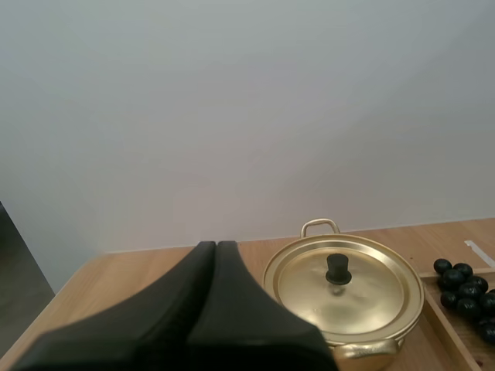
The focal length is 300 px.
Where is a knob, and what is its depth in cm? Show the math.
Pixel: (337, 262)
Opposite edges: (338, 253), (338, 284)
Apparent size = 284 − 253 = 31 px
Physical size ≈ 3.3 cm
Distance from the camera = focal length × physical size / apparent size = 300 × 3.3 / 31 = 31.9 cm
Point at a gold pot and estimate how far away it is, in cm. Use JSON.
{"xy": [346, 284], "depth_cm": 32.3}
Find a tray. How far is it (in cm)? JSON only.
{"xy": [466, 348], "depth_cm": 30.9}
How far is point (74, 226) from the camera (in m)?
0.56
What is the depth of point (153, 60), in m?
0.43
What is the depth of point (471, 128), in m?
0.46
